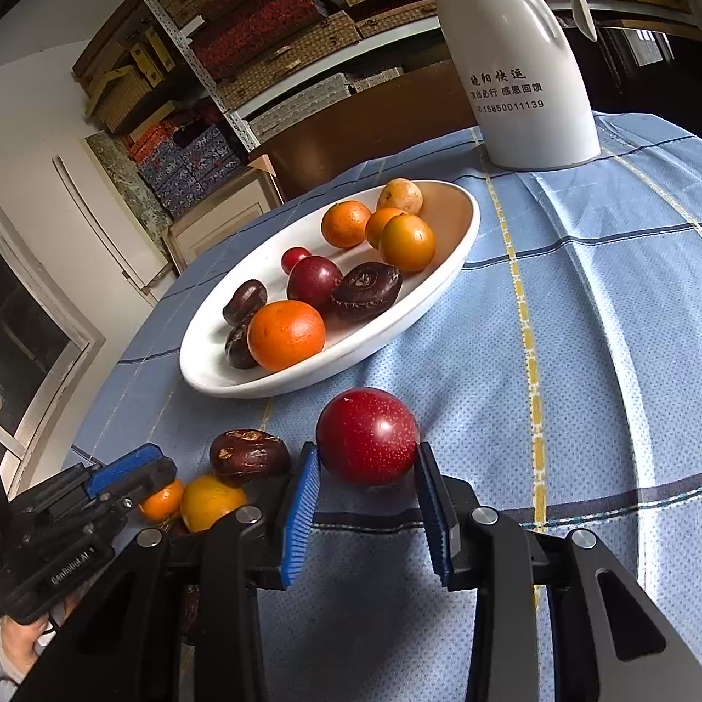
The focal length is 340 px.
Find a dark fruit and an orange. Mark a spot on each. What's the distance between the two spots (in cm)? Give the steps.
Dark fruit: at (370, 288), depth: about 19.2 cm
Orange: at (288, 330), depth: about 17.8 cm
Offset across the image: about 5.1 cm
Depth offset = 19.2 - 17.8 = 1.4 cm
Distance = sqrt(offset across the image^2 + depth offset^2) = sqrt(5.1^2 + 1.4^2) = 5.3 cm
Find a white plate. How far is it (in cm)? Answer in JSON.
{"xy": [449, 211], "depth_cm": 23.2}
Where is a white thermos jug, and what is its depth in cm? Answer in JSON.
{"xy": [541, 105], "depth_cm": 21.4}
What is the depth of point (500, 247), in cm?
21.3
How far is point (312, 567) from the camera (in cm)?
12.6
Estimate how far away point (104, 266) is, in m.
1.05
